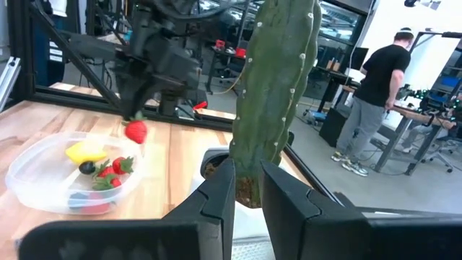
Listing the yellow lemon and the cactus by position from left to right, someone accidentally reversed the order. Which ended up first, the yellow lemon or the cactus?
=> The cactus.
To approach the cactus from the side facing the yellow lemon, do I come in from the right or left, in the camera view?
=> Left.
Suppose both were swapped for identical balls at the same spots. Which ball would appear tinier, the cactus or the yellow lemon?
=> The yellow lemon.
